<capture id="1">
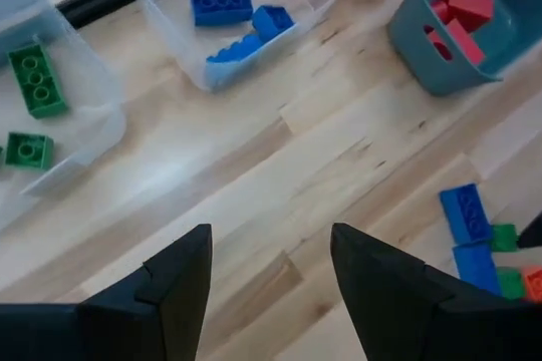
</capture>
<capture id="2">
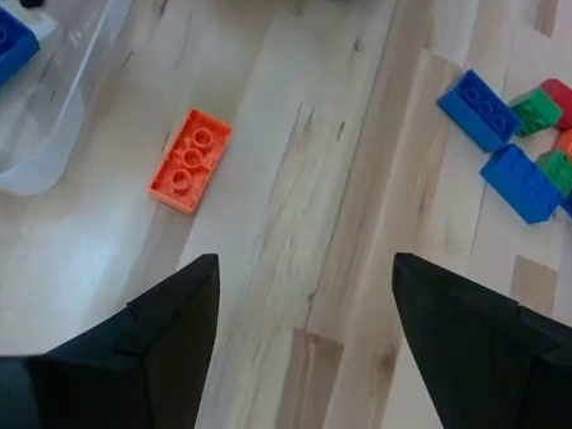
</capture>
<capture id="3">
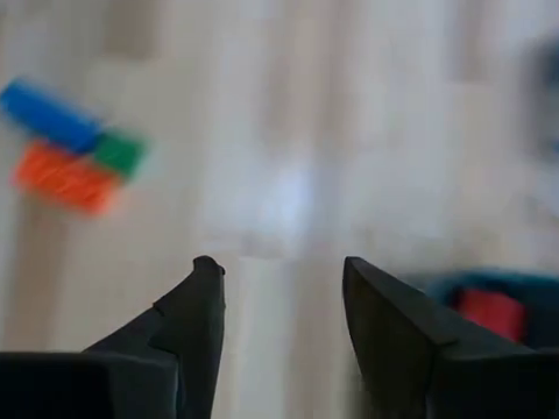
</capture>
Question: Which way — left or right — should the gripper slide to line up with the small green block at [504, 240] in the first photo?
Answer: right

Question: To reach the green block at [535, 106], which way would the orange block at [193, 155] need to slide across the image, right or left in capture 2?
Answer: right

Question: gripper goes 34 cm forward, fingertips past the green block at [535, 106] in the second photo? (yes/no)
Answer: yes

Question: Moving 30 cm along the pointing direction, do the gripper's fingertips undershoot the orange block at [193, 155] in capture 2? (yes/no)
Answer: no

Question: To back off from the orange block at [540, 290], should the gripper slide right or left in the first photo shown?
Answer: left

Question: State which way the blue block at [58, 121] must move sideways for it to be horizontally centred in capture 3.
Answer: right

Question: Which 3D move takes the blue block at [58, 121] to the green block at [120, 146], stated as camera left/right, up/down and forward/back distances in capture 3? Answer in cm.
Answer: right: 3.7 cm / down: 1.4 cm / forward: 1.5 cm

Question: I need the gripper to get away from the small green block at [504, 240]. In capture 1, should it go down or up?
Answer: up

